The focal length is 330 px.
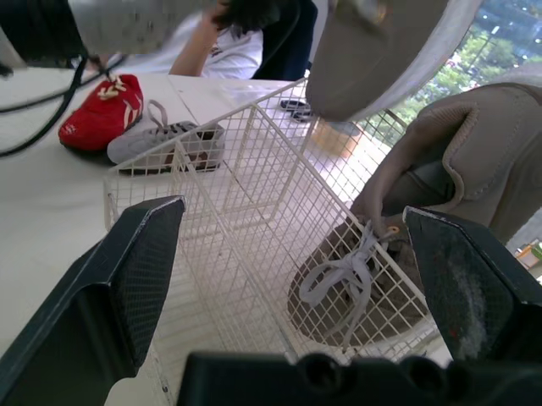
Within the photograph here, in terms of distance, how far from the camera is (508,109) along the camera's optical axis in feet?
0.467

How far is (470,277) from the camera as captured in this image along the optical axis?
0.227ft

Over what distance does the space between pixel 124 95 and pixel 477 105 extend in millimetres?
487

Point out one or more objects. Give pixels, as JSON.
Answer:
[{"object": "grey shoe", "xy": [135, 146]}]

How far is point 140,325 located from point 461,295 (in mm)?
69

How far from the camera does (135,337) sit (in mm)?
66

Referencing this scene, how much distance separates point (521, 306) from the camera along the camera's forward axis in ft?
0.189

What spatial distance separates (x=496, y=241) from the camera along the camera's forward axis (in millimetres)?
72

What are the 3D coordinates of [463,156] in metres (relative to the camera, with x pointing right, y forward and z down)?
(0.084, 0.143, -0.020)

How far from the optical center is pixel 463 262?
72mm

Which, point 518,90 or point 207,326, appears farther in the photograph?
point 207,326

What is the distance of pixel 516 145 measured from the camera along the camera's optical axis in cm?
14.1

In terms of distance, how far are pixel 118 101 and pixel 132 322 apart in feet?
1.628

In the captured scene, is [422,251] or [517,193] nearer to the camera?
[422,251]

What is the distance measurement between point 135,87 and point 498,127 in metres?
0.526

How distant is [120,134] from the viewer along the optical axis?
0.486 metres

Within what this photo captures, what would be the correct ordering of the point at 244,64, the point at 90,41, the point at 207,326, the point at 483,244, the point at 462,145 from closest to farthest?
1. the point at 483,244
2. the point at 462,145
3. the point at 90,41
4. the point at 207,326
5. the point at 244,64

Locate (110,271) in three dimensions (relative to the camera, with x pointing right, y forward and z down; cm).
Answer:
(-2.9, 6.0, 1.2)
